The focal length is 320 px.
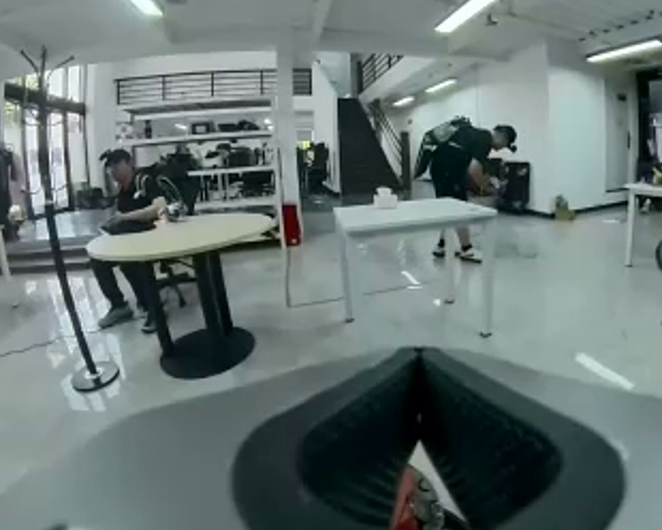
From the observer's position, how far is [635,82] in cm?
350.5

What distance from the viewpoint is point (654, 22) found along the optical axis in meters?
1.907

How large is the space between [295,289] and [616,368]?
2236 millimetres

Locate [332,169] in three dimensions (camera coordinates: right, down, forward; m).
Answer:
(-0.024, -1.838, 6.207)

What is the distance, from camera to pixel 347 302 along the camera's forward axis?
6.924ft

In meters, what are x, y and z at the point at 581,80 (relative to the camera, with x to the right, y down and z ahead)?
(3.635, -2.701, 3.310)

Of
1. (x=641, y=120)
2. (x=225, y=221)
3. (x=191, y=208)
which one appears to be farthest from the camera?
(x=641, y=120)

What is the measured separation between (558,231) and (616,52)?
2.535m

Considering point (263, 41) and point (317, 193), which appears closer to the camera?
point (263, 41)

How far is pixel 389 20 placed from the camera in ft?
10.409

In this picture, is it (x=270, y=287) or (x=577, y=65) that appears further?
(x=577, y=65)

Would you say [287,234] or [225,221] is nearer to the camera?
[225,221]

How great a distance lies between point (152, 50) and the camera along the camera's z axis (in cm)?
354.2

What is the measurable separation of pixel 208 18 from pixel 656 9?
17.521 feet

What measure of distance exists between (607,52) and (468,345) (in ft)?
13.818

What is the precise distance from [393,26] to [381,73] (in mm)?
2302

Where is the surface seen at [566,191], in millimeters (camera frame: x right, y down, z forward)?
(3358, -978, 3740)

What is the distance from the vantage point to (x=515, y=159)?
163.55 inches

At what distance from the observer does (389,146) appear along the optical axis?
6214 mm

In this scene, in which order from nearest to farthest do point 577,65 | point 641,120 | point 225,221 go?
point 225,221, point 577,65, point 641,120

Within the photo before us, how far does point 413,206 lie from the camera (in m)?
1.778

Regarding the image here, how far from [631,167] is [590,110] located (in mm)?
1584

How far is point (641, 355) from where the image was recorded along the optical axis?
44.98 inches
